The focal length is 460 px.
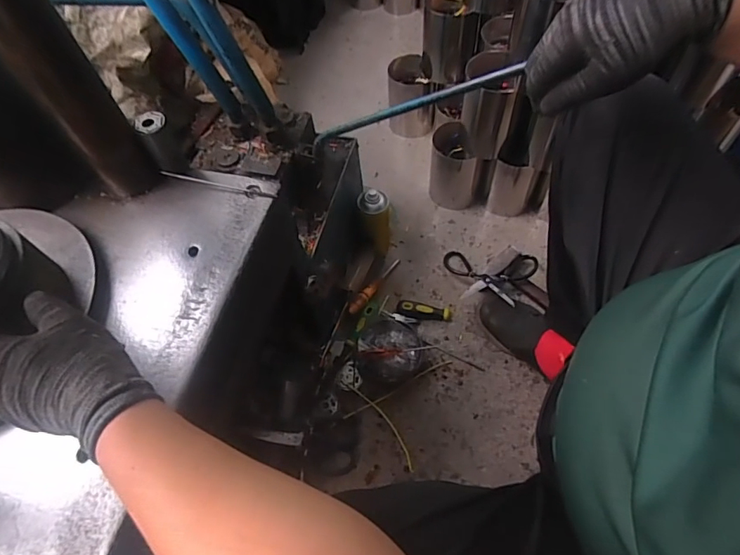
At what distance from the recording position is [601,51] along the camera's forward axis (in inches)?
14.61

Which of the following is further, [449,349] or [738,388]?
[449,349]

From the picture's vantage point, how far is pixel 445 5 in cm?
103.4

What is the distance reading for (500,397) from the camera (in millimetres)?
844

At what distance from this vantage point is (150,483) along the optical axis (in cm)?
28.7

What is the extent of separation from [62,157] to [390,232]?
65.8 cm

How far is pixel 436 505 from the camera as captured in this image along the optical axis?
0.364m

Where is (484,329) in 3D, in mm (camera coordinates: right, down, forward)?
(230, 106, 913)

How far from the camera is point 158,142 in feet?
1.805

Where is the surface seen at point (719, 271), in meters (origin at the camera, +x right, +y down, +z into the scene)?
(0.256, -0.004, 0.333)

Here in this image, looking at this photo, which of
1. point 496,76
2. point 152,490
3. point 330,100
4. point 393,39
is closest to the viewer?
point 152,490

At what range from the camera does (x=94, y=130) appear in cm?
49.6

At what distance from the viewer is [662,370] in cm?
31.9

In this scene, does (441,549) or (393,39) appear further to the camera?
(393,39)

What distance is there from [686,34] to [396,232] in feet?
2.369

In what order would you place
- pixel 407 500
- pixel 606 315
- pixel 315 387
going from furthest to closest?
pixel 315 387, pixel 606 315, pixel 407 500

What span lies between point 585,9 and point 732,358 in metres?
0.295

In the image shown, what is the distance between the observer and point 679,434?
0.285 meters

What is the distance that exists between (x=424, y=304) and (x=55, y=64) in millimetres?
700

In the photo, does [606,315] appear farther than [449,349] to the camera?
No

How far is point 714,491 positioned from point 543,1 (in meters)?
0.683

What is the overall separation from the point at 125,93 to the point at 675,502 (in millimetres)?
801

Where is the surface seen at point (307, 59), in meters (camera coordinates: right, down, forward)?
(-0.191, -0.669, 1.423)
